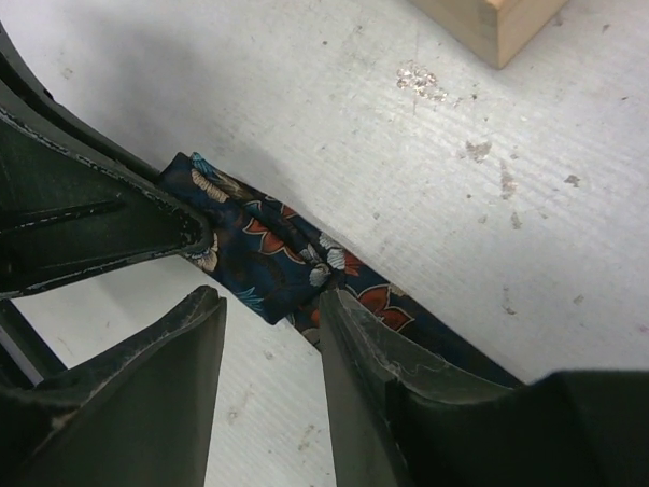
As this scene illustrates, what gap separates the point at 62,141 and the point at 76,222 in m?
0.030

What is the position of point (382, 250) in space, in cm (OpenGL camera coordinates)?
(2.3, -0.3, -19.2)

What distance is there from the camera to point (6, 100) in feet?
0.460

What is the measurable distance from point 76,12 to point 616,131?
26.8 centimetres

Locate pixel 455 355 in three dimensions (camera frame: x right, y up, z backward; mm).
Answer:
(48, -41, -179)

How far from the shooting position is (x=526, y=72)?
0.173 meters

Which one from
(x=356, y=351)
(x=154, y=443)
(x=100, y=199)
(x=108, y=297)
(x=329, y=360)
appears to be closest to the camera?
(x=154, y=443)

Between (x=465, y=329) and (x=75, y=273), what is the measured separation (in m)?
0.146

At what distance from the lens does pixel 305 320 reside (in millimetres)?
194

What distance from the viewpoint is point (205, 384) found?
4.47 inches

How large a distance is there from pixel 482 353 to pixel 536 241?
4.5cm

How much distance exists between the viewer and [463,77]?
0.180 m

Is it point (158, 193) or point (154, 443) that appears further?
point (158, 193)

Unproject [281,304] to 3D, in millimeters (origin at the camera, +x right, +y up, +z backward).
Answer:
(-18, -25, -190)

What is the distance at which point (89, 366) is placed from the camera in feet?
0.260

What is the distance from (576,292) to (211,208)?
0.441 feet

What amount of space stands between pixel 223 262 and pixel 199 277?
4.2 cm

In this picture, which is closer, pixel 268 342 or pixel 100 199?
pixel 100 199

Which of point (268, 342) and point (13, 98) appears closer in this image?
point (13, 98)

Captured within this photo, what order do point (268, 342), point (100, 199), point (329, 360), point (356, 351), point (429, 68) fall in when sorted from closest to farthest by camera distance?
point (356, 351)
point (329, 360)
point (100, 199)
point (429, 68)
point (268, 342)

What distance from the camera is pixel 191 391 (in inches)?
3.74

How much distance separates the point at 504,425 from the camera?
0.040 meters

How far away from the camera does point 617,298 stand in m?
0.165
